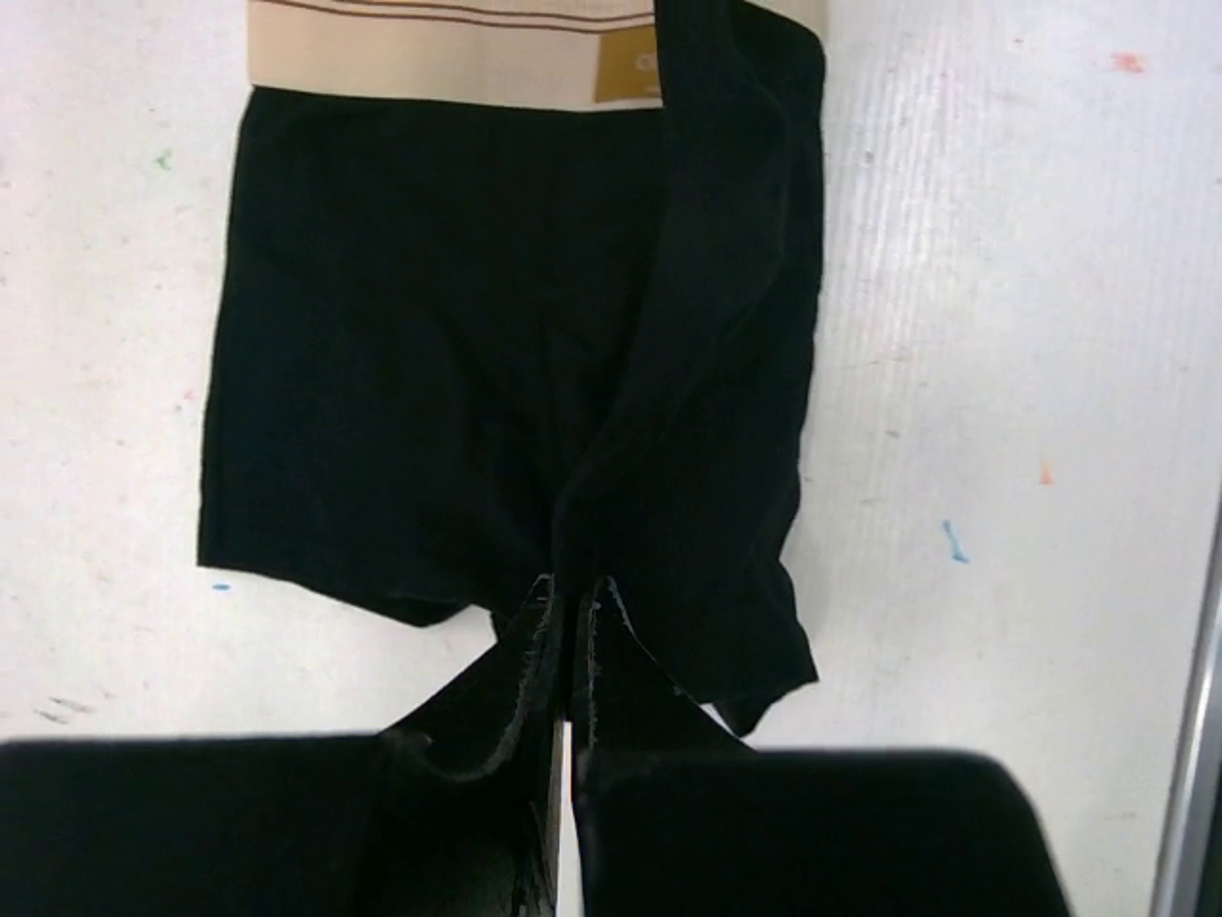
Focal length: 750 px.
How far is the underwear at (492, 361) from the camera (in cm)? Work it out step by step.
Real size ≈ 21.4 cm
Endpoints: (214, 357), (809, 367)
Size in pixels = √((809 − 214)² + (367 − 357)²) = 595 px
Depth = focal length × real size / size in pixels = 750 × 21.4 / 595 = 27.0 cm
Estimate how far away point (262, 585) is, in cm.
28.2
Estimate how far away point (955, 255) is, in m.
0.243
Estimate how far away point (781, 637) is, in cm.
24.7
